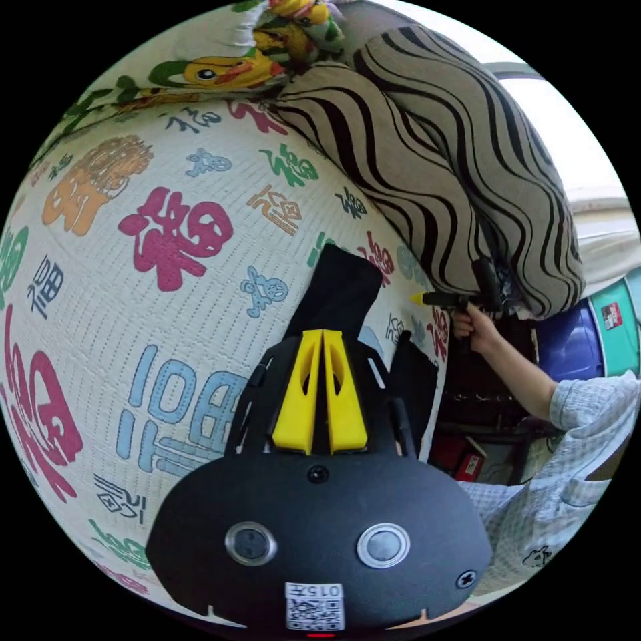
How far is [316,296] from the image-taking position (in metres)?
0.32

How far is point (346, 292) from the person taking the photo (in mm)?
347

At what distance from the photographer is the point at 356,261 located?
380 mm

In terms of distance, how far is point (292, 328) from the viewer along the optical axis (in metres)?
0.29
